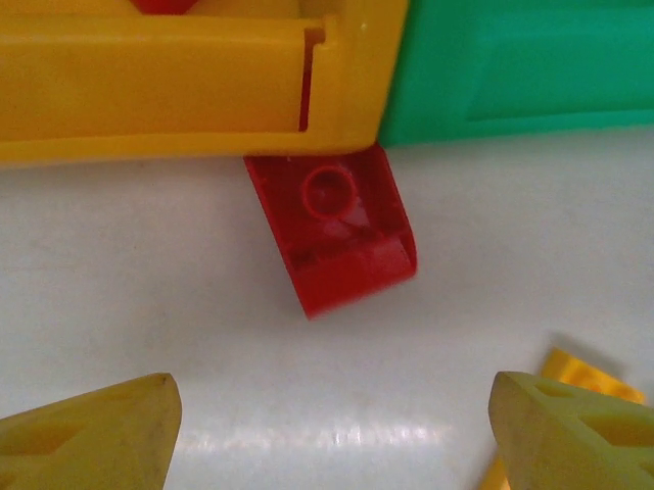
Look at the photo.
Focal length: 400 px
Relative to the gripper, the green container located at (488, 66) is on the right.
The Euclidean distance from the gripper fingertips to the orange rectangular plastic bin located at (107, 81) is 0.078 m.
In the gripper's forward direction, the gap from the tips to the green container measures 0.011 m.
The gripper, to aim squarely at the green container, must move in the image up.
